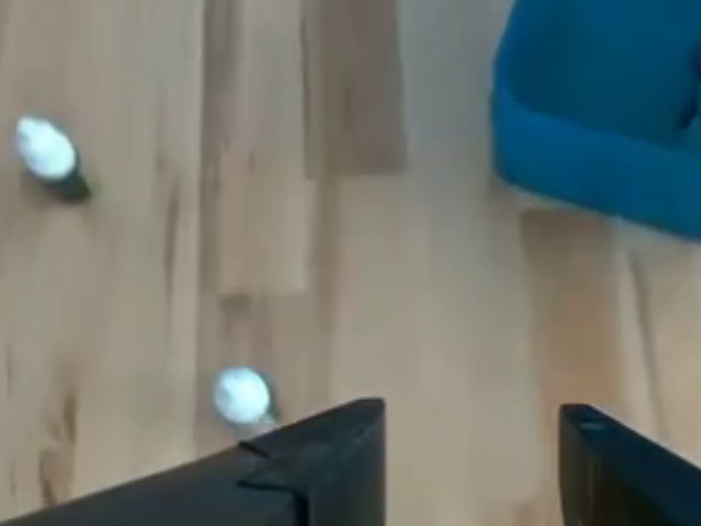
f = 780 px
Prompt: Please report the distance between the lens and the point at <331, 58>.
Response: 0.35 m

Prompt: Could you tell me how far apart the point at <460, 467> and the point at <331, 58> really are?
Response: 0.18 m

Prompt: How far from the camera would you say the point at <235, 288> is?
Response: 0.31 m

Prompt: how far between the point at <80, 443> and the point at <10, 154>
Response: 0.13 m

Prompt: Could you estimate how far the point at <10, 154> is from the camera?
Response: 0.34 m

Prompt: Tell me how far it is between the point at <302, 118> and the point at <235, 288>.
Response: 0.08 m

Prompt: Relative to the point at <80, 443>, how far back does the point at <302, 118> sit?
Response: 0.05 m

